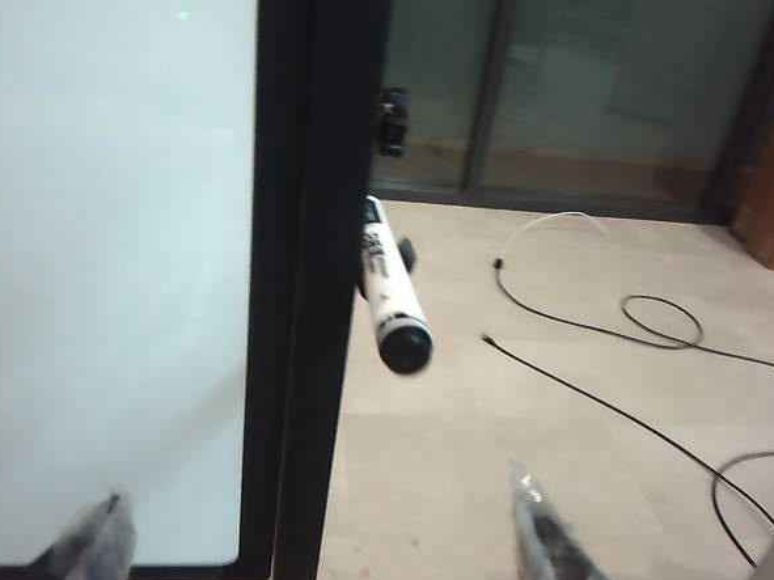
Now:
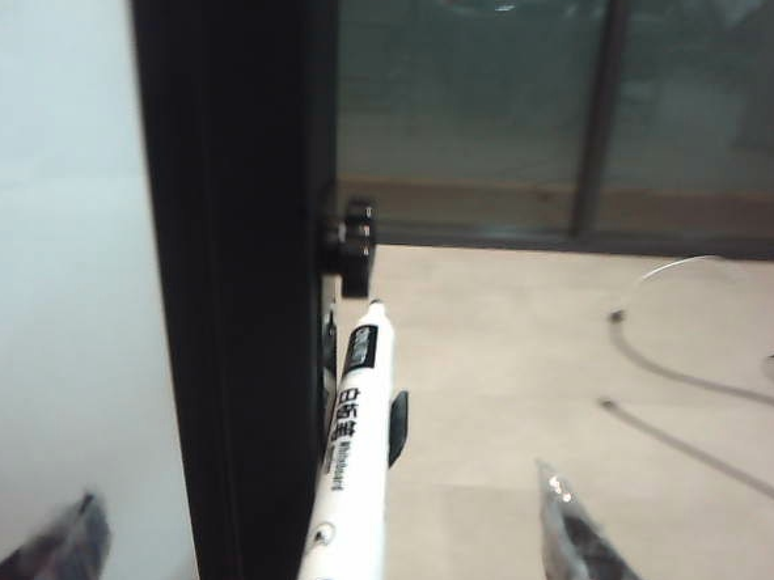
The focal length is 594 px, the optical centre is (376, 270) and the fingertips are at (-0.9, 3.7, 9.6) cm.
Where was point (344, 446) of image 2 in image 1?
[381, 259]
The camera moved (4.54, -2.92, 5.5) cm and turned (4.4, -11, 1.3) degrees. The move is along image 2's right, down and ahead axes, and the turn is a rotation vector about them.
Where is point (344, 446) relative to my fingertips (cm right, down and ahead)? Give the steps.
In image 1: (381, 259)
Lens distortion: small
With the camera's turn undone = (381, 259) rotated by (-4.4, 11, -1.3) degrees = (497, 304)
Shift in x = 497 − 344 = 153 px
Pixels from centre = 497 − 376 = 121 px
Depth = (focal length × move right − pixels from centre × move ahead) ÷ shift = (594 × 4.54 − 121 × 5.5) ÷ 153 = (2696.76 − 665.5) ÷ 153 = 2031.26 ÷ 153 = 13.3 cm
Right of the camera = (x − centre x) × depth ÷ focal length = (344 − 376) × 13.3 ÷ 594 = -0.7 cm
Down from the camera = (y − centre y) × depth ÷ focal length = (446 − 270) × 13.3 ÷ 594 = 3.9 cm
From the fingertips = (right, down, depth) − fingertips = (-0.7, 3.9, 13.3) − (-0.9, 3.7, 9.6) = (0.2, 0.2, 3.7) cm
Is that point where the fingertips would close? no
